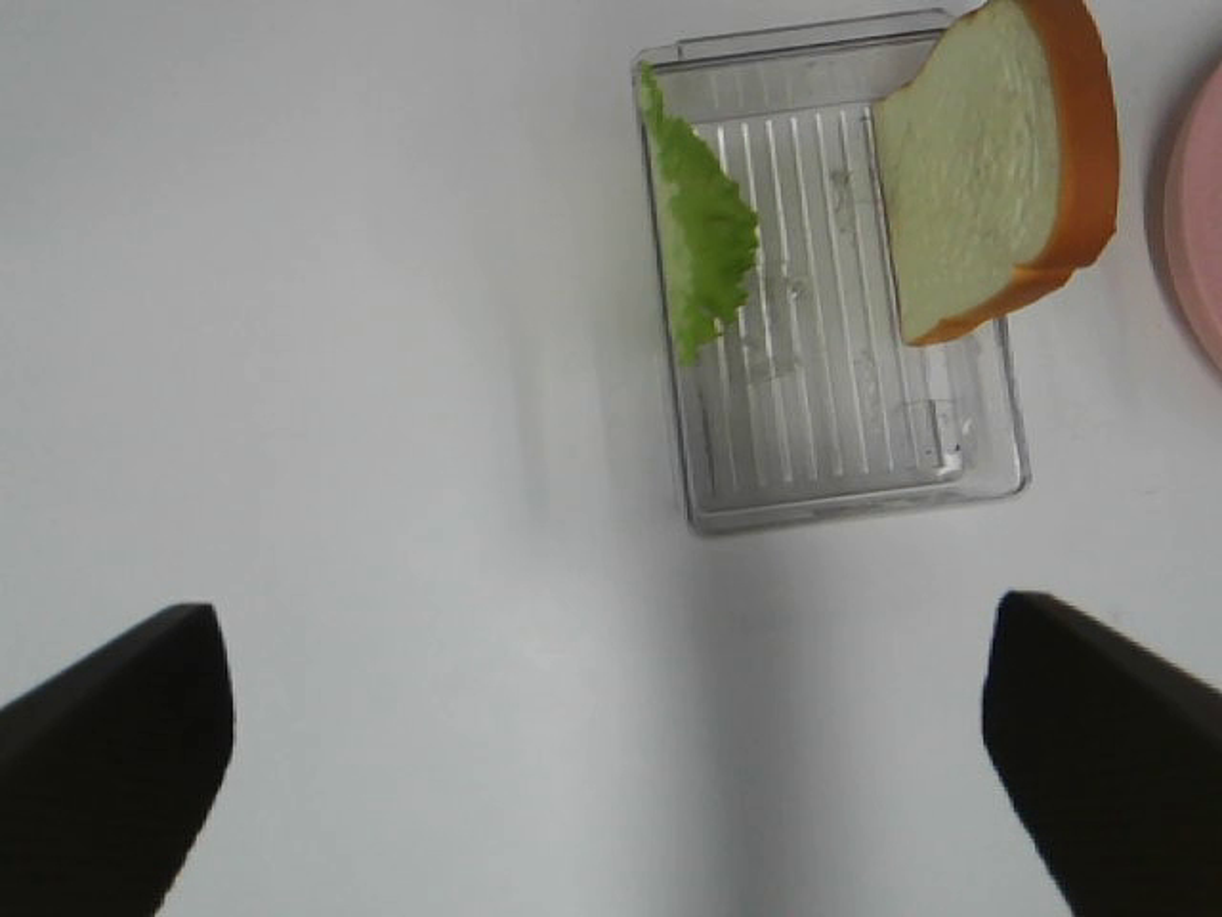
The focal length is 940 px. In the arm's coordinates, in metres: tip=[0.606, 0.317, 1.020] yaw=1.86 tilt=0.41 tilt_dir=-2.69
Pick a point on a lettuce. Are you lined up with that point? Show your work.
Lettuce: pixel (707, 224)
Spot straight below the gripper: (635, 516)
Gap right in the image ≈ 0.028 m
Gap up in the image ≈ 0.125 m
Image right, in the arm's axes = (cos(yaw), sin(yaw)) = (cos(1.86), sin(1.86)) = (-0.285, 0.958)
Image up, in the arm's axes = (-sin(yaw), cos(yaw)) = (-0.958, -0.285)
Move = gap right * image right + gap up * image up = 0.028 * (-0.285, 0.958) + 0.125 * (-0.958, -0.285) = (-0.128, -0.009) m
New position = tip + move = (0.606, 0.317) + (-0.128, -0.009) = (0.478, 0.308) m
Length of the move = sqrt((-0.128)^2 + (-0.009)^2) = 0.128 m
Lined up (within 0.02 m)? 0.128 >= 0.02, so no
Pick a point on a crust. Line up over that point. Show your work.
Crust: pixel (1083, 228)
Spot straight below the gripper: (635, 516)
Gap right in the image ≈ 0.133 m
Gap up in the image ≈ 0.097 m
Image right, in the arm's axes = (cos(yaw), sin(yaw)) = (cos(1.86), sin(1.86)) = (-0.285, 0.958)
Image up, in the arm's axes = (-sin(yaw), cos(yaw)) = (-0.958, -0.285)
Move = gap right * image right + gap up * image up = 0.133 * (-0.285, 0.958) + 0.097 * (-0.958, -0.285) = (-0.131, 0.100) m
New position = tip + move = (0.606, 0.317) + (-0.131, 0.100) = (0.475, 0.417) m
Length of the move = sqrt((-0.131)^2 + 0.100^2) = 0.165 m
Lined up to begin with (within 0.02 m)? 0.165 >= 0.02, so no
